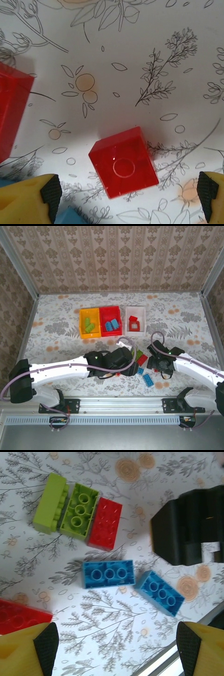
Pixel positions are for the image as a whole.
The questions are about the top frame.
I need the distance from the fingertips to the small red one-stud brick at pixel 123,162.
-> 0.013 m
